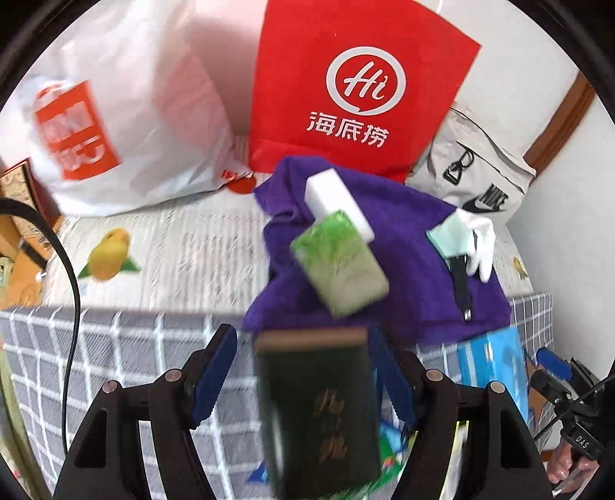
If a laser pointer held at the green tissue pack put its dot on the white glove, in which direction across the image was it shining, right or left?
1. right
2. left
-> 1
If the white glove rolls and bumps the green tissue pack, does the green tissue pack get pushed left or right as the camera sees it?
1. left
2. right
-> 1
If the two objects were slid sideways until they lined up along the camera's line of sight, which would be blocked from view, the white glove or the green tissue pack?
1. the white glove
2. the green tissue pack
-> 1
